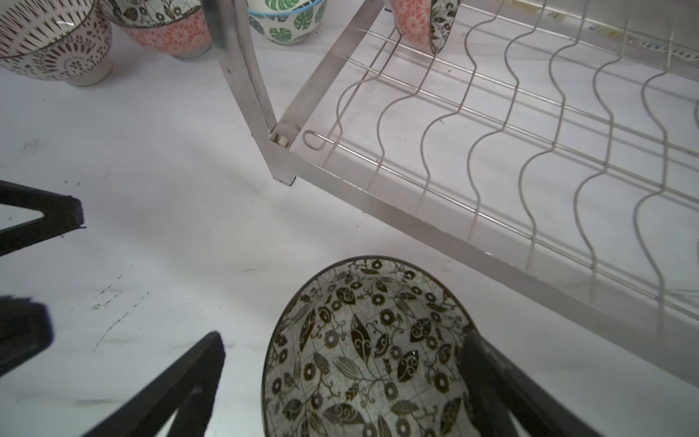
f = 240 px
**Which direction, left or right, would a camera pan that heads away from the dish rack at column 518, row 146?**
Left.

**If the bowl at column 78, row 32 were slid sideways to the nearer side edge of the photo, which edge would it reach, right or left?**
Left.

